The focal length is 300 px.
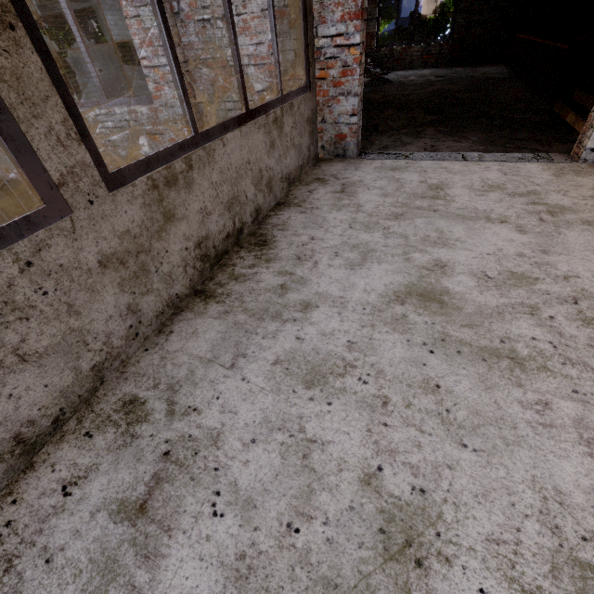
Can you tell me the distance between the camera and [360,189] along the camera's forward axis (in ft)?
10.5

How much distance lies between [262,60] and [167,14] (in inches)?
48.6

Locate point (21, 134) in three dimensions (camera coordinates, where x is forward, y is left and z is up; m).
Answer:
(1.09, 1.01, 0.60)

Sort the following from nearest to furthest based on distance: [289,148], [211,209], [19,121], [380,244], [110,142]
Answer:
[19,121] < [211,209] < [380,244] < [289,148] < [110,142]

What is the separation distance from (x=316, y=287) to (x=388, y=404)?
0.92 m

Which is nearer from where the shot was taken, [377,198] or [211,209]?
[211,209]

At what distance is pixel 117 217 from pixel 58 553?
1377 mm

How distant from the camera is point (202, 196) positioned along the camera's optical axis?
2.05 meters

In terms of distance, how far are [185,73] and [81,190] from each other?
369 cm

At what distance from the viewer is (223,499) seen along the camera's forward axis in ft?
3.70

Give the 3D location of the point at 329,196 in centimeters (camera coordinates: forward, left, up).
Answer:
(314, -35, 106)

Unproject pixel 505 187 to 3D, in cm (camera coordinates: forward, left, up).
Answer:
(291, -204, 107)

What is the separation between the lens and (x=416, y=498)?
42.3 inches

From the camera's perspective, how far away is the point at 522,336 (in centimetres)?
157

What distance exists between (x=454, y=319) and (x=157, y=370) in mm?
1682

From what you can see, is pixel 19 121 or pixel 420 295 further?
pixel 420 295

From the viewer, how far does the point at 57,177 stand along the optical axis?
3.98 feet

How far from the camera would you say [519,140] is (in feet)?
12.8

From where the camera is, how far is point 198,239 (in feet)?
6.83

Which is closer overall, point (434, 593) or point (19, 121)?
point (434, 593)

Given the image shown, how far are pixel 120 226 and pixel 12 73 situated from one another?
64 centimetres

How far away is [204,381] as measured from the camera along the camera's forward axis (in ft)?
5.03

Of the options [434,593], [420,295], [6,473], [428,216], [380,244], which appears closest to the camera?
[434,593]
